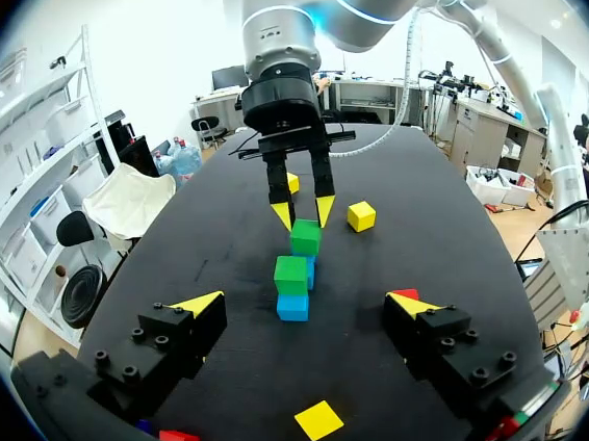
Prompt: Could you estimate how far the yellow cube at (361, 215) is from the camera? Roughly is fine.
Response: 12 in

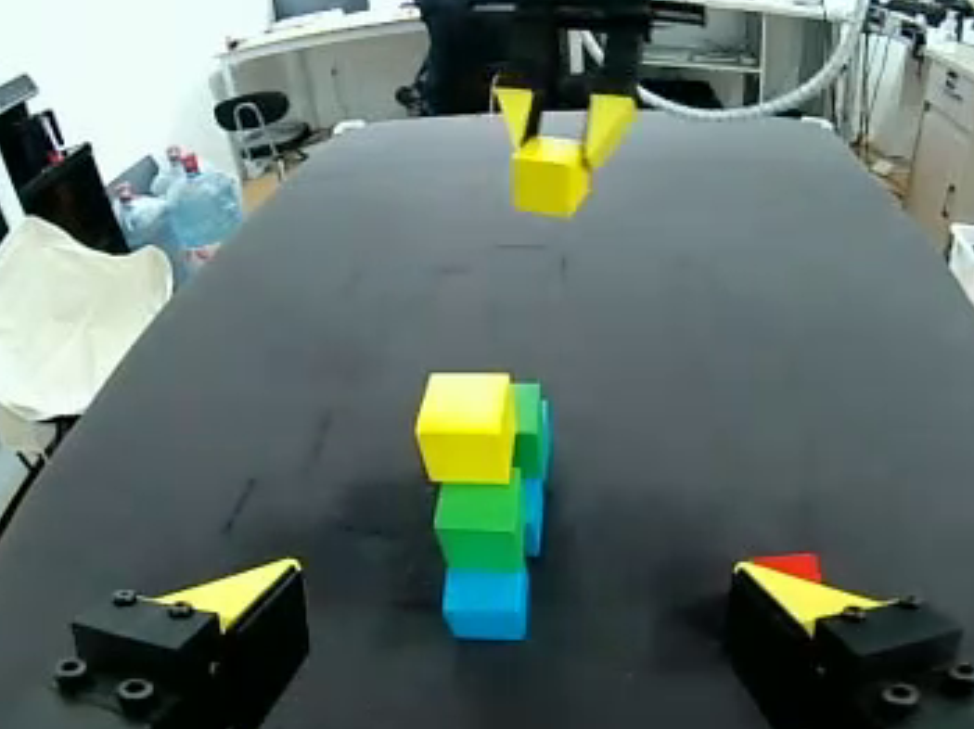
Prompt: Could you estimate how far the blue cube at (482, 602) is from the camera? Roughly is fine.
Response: 8 in

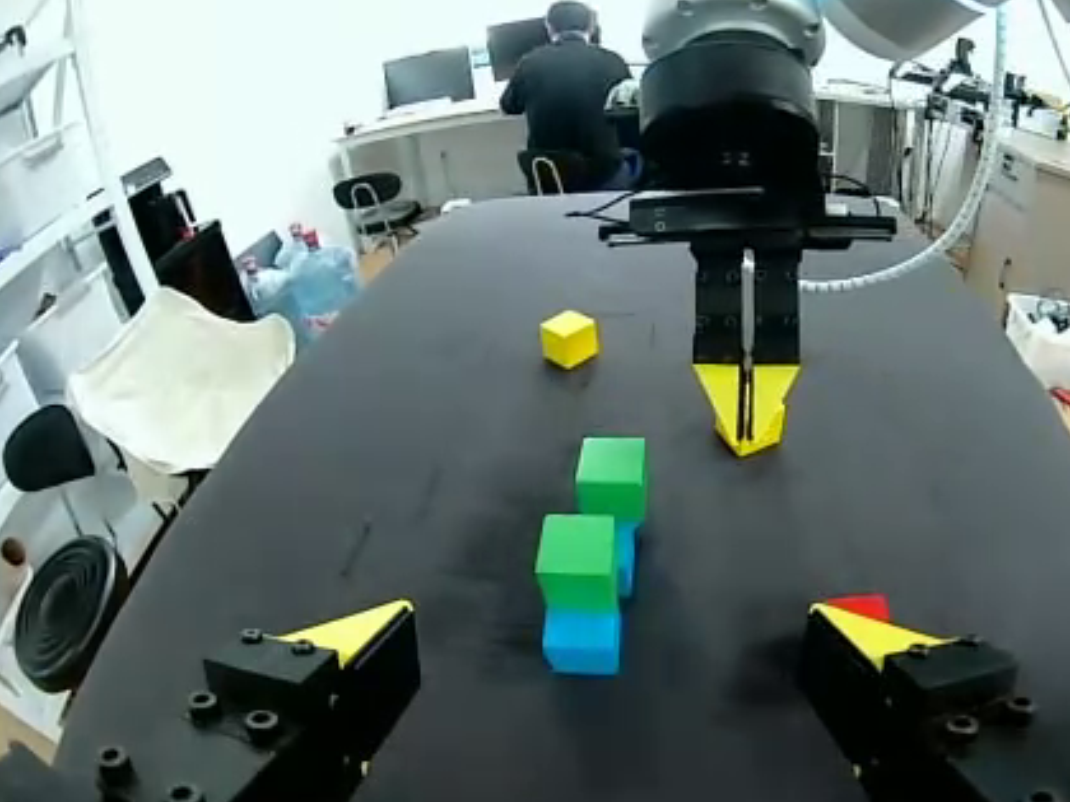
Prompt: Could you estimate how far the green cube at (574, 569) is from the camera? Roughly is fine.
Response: 8 in

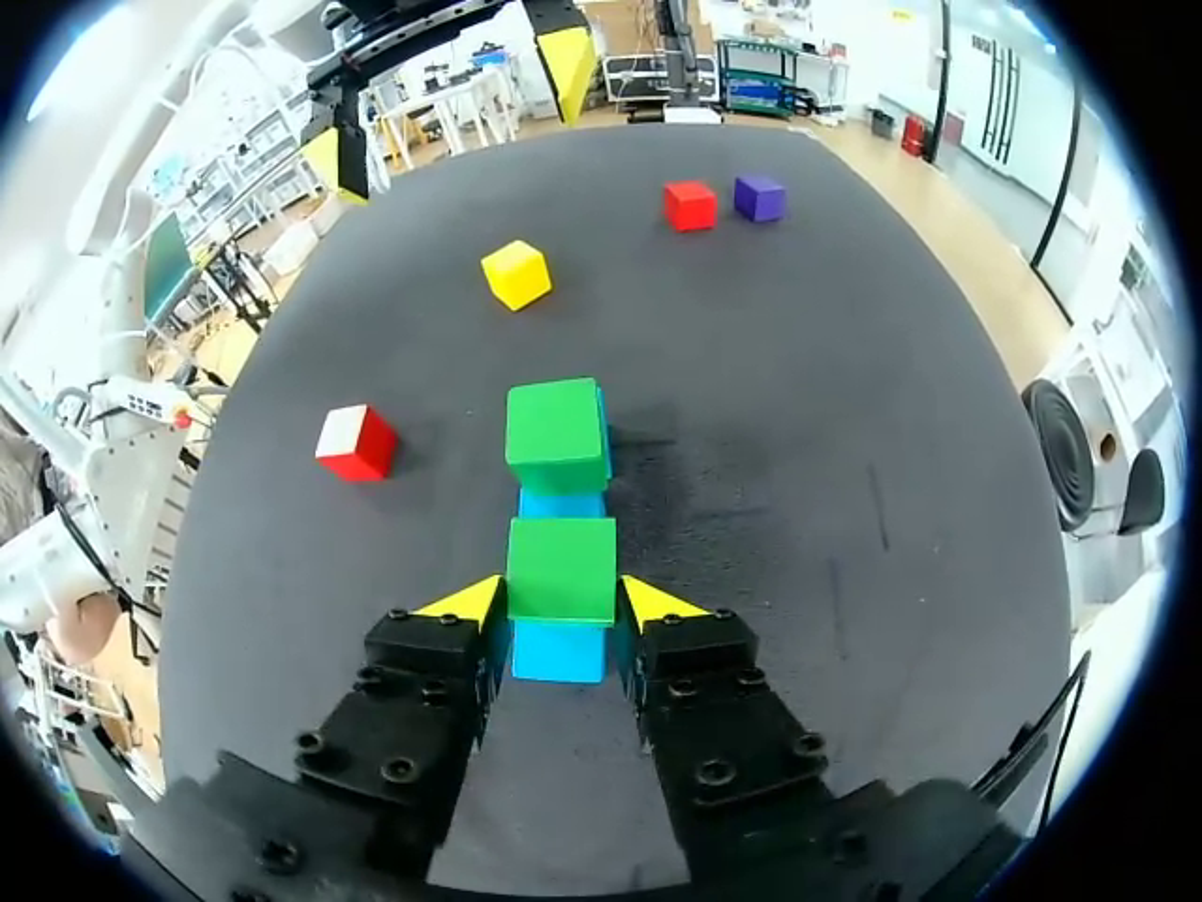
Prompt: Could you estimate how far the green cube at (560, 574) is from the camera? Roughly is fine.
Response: 4 in

